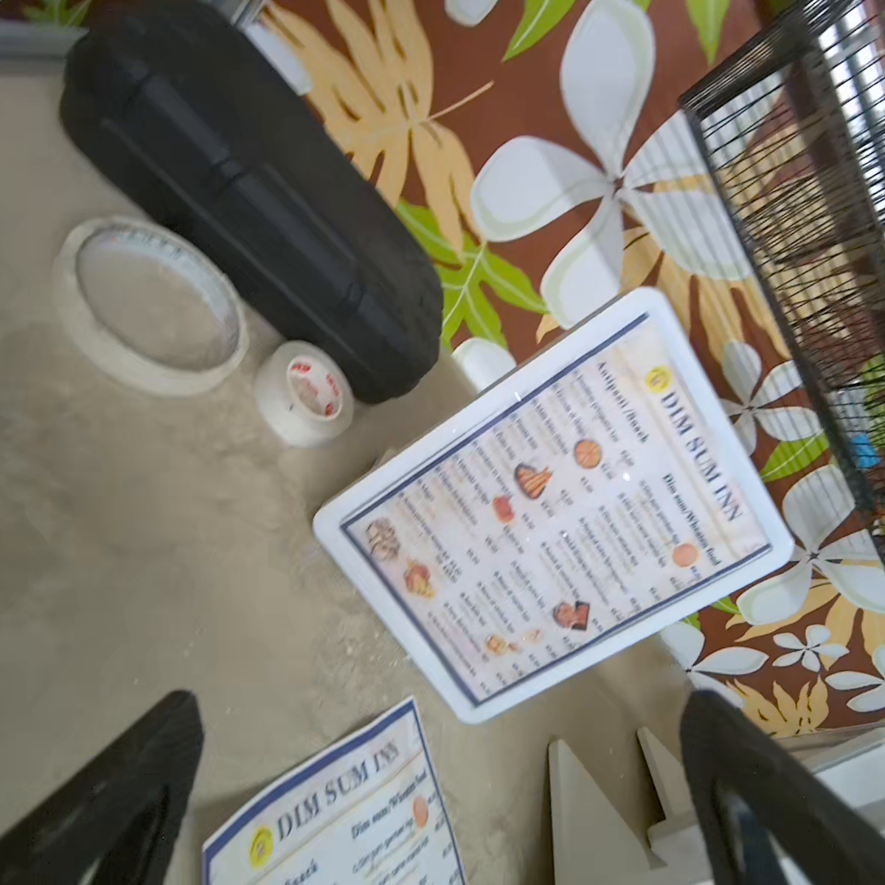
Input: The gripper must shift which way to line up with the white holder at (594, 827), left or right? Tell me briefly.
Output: Right, I think.
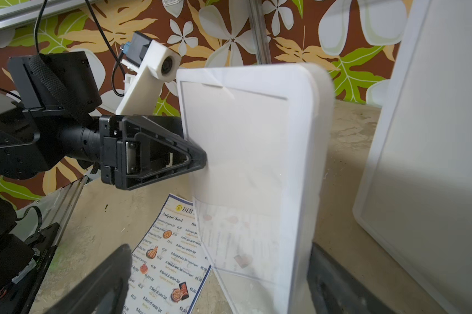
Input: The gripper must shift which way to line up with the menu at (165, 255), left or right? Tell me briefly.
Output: Left, I think.
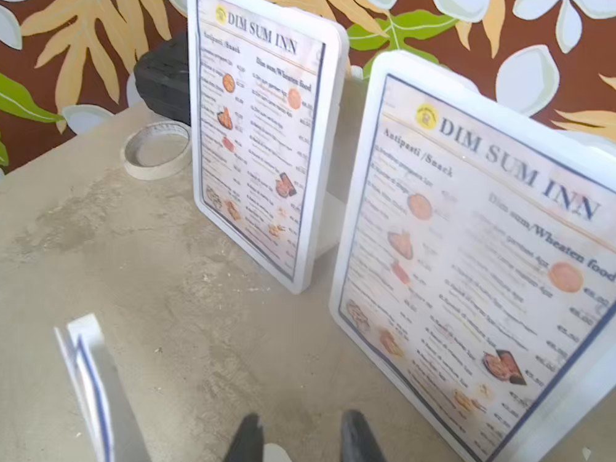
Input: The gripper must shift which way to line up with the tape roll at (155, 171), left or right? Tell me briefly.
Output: Left, I think.
